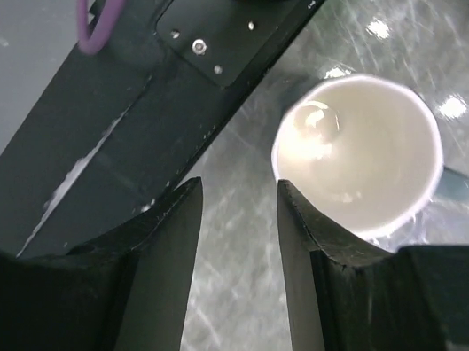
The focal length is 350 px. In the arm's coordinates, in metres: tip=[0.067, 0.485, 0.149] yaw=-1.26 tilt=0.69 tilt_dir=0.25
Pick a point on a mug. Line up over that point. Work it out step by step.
Mug: at (379, 174)
Where the gripper would land: (237, 136)
Gap right in the picture ≈ 0.083 m
Gap up in the picture ≈ -0.010 m
Picture right, in the arm's axes = (cos(yaw), sin(yaw)) = (cos(-1.26), sin(-1.26)) = (0.306, -0.952)
Picture up, in the arm's axes = (-sin(yaw), cos(yaw)) = (0.952, 0.306)
Move = gap right × picture right + gap up × picture up = 0.083 × (0.306, -0.952) + (-0.010) × (0.952, 0.306) = (0.016, -0.082) m
Goal = tip + move = (0.067, 0.485) + (0.016, -0.082) = (0.083, 0.403) m
Length of the move = √(0.016² + (-0.082)²) = 0.084 m
Lined up before moving (within 0.02 m)? 0.084 ≥ 0.02, so no
